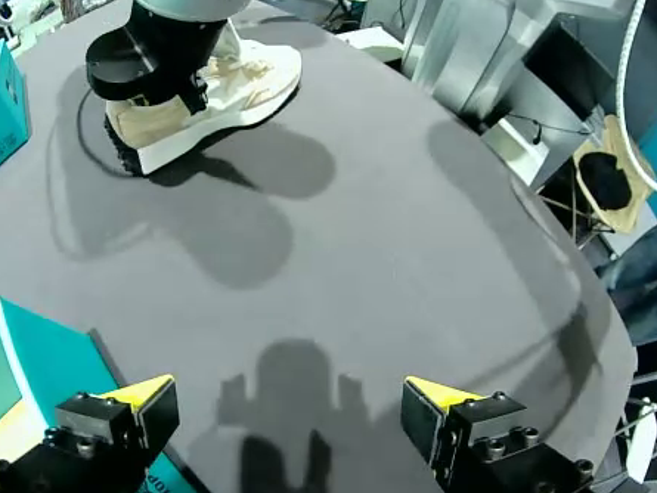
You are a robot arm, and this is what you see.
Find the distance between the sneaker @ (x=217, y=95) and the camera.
0.318 m

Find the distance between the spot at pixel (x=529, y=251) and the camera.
0.389 m

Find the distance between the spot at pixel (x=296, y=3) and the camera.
2.173 m

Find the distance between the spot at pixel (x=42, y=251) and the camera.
0.263 m

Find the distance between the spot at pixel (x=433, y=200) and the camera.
0.389 m

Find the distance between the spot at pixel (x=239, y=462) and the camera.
0.223 m

